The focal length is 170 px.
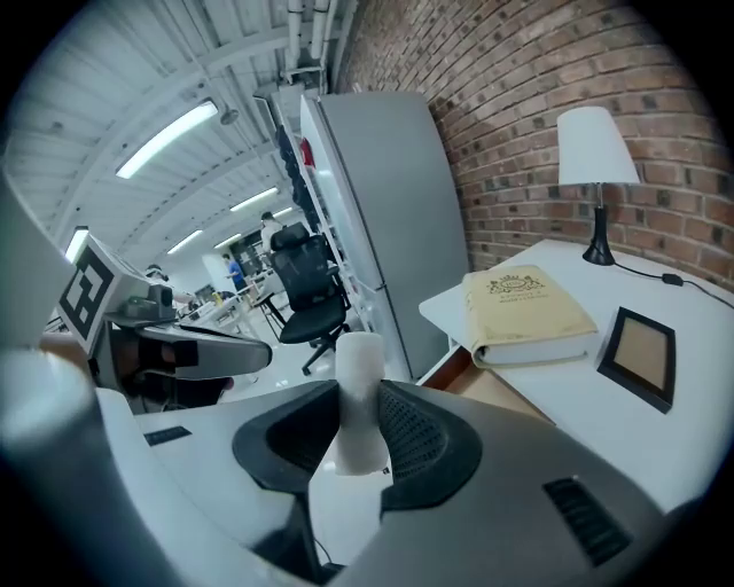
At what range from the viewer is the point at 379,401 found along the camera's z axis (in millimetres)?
101

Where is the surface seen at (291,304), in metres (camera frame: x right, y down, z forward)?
(-0.653, 0.083, 1.489)

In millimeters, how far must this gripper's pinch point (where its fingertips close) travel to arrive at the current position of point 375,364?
17

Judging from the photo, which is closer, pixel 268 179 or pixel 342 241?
pixel 342 241

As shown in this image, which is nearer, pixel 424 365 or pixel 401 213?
pixel 401 213

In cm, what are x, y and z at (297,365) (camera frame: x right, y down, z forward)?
(-63.6, 66.5, 152.4)

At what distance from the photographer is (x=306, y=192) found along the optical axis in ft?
3.338

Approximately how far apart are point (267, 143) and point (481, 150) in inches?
124.01

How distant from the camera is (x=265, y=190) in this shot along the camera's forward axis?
10.781 feet

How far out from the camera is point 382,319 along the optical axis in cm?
83.6

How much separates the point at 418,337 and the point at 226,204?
4.907 m

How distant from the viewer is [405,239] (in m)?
0.706

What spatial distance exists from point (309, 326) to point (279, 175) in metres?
3.899

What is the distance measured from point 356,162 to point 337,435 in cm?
75.5

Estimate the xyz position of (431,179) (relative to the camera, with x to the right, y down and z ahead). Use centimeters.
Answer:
(29.7, -51.3, 65.8)

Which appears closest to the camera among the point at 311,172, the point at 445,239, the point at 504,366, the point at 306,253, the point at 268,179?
the point at 504,366

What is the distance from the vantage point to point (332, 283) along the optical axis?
1.490m

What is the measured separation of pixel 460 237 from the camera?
0.787m

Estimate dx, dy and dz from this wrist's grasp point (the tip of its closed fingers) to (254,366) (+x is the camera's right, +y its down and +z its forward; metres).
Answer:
(-0.090, 0.010, 0.025)

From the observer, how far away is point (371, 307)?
1.017 m

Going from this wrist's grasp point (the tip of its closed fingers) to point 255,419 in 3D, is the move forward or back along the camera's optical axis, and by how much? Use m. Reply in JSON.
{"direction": "back", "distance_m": 0.051}

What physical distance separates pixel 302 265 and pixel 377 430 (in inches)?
58.27

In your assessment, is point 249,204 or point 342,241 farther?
point 249,204

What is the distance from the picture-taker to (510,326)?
0.180m

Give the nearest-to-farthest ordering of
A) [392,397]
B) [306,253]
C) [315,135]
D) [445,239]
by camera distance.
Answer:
1. [392,397]
2. [315,135]
3. [445,239]
4. [306,253]

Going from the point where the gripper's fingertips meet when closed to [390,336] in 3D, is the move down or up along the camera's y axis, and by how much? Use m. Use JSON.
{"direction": "down", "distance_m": 0.155}

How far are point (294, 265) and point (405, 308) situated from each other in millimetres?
1062
